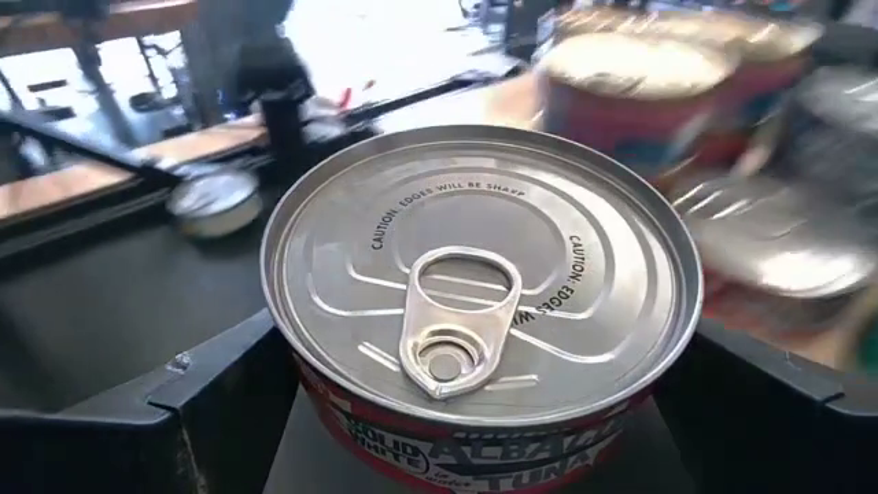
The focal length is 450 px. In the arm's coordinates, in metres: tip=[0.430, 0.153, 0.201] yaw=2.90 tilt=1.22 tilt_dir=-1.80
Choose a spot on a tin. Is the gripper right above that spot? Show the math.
Tin: at (483, 266)
Where the gripper would land: (482, 323)
Gap right in the picture ≈ -0.001 m
Gap up in the picture ≈ -0.004 m
Picture right, in the arm's axes = (cos(yaw), sin(yaw)) = (cos(2.90), sin(2.90)) = (-0.971, 0.239)
Picture up, in the arm's axes = (-sin(yaw), cos(yaw)) = (-0.239, -0.971)
Move = gap right × picture right + gap up × picture up = -0.001 × (-0.971, 0.239) + (-0.004) × (-0.239, -0.971) = (0.002, 0.004) m
New position = tip + move = (0.430, 0.153) + (0.002, 0.004) = (0.432, 0.157) m
Length of the move = √(0.002² + 0.004²) = 0.004 m
Lined up (within 0.02 m)? 0.004 < 0.02, so yes
